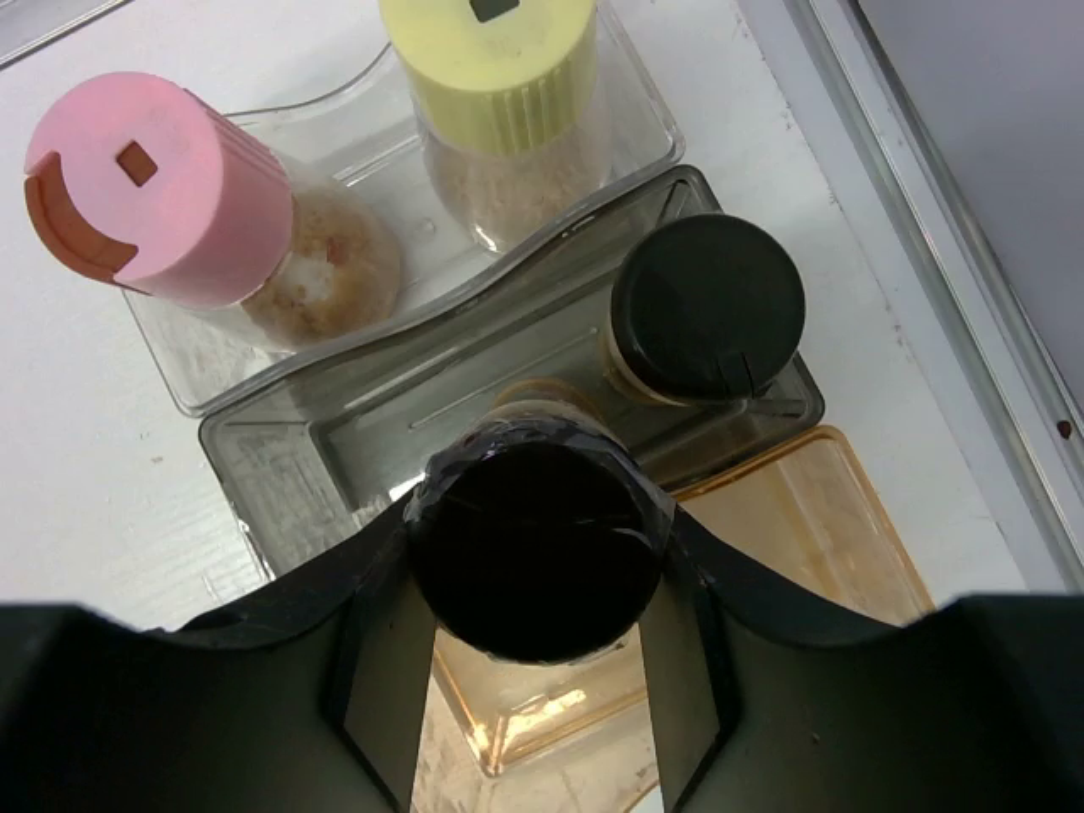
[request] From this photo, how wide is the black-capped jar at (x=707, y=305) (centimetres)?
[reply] About 4.0 cm.
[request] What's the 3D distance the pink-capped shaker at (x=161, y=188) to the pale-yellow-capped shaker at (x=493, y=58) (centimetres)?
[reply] About 7.6 cm.
